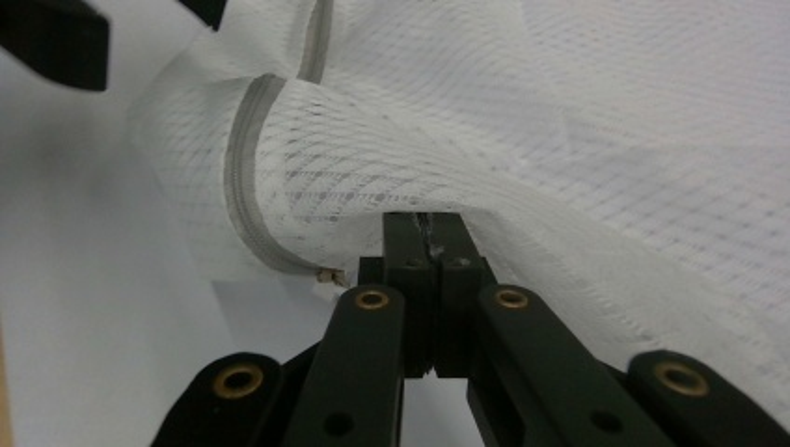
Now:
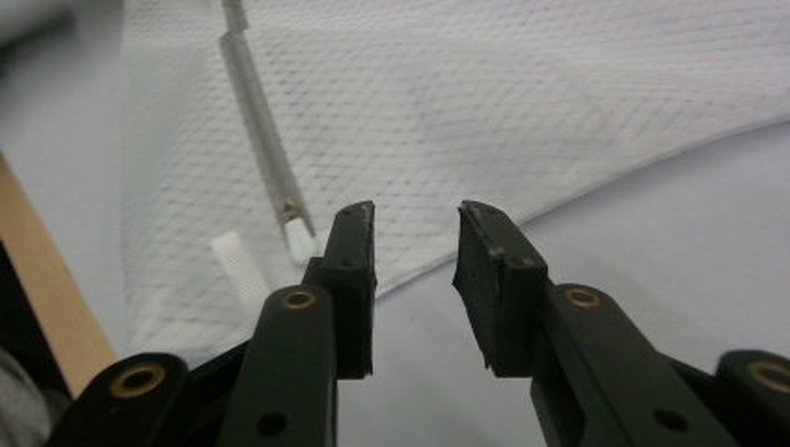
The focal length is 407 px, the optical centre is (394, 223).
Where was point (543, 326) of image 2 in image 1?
on the gripper
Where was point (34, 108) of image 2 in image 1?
[48, 189]
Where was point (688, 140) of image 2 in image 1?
out of view
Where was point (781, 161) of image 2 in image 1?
out of view
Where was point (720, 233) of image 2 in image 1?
out of view
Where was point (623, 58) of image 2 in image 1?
out of view
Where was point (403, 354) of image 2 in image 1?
out of view
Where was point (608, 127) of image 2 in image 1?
out of view
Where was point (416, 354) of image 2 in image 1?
out of view
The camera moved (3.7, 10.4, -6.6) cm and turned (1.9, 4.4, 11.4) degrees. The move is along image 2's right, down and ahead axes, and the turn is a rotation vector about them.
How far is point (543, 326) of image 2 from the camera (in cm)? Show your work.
In image 1: it moves with the camera, so can't triangulate
Depth ~ 7.2 cm
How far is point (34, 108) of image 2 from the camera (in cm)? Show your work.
In image 1: (48, 189)
Lens distortion: small
Without the rotation = (48, 189) rotated by (-1.9, -4.4, -11.4) degrees = (-8, 278)
Shift in y = 278 - 108 = 170 px
Pixels from centre = 278 - 223 = 55 px
Depth = (focal length * move down - pixels from centre * move ahead) / shift = (407 * 10.4 - 55 * (-6.6)) / 170 = (4232.8 - (-363)) / 170 = 4595.8 / 170 = 27.0 cm
